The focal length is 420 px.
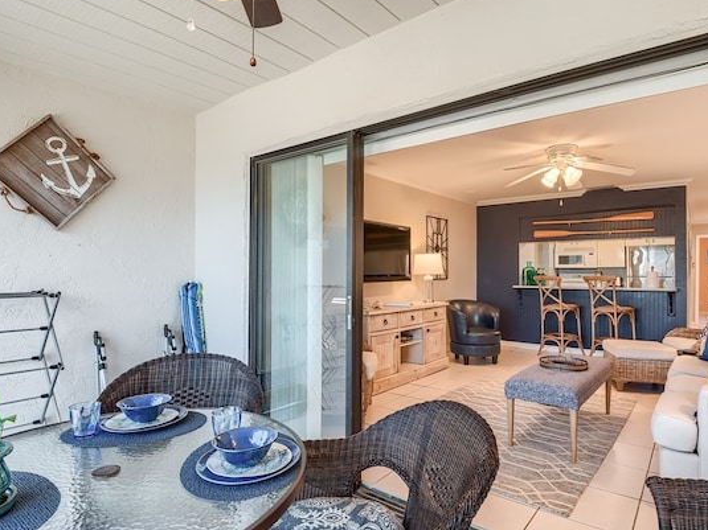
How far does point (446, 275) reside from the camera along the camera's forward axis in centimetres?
654

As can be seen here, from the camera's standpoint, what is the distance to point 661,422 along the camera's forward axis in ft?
7.09

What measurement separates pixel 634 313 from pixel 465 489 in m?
6.13

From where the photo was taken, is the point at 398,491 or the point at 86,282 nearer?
the point at 398,491

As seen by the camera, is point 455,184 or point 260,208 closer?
point 260,208

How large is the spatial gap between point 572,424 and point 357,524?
2053 millimetres

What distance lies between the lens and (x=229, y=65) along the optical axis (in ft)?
9.02

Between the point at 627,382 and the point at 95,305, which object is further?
the point at 627,382

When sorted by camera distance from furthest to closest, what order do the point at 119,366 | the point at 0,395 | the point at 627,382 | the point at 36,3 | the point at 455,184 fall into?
the point at 455,184 > the point at 627,382 > the point at 119,366 > the point at 0,395 > the point at 36,3

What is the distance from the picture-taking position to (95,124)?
310 cm

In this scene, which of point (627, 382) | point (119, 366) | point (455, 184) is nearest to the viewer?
point (119, 366)

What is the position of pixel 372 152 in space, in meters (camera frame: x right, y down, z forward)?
(0.12, -0.69, 2.58)

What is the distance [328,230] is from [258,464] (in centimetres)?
179

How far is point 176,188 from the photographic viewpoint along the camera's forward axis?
138 inches

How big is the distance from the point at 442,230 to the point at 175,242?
413 cm

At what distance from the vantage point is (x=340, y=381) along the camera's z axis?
257cm

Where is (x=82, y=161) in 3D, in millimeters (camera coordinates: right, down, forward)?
(-1869, -712, 3016)

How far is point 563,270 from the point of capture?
6785 millimetres

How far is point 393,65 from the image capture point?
2.26 m

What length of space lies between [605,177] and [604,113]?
255 centimetres

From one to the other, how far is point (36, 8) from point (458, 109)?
2.15 meters

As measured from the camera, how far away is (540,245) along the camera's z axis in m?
6.82

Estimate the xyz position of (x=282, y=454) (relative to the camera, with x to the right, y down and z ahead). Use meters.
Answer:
(-0.20, 0.54, 1.18)
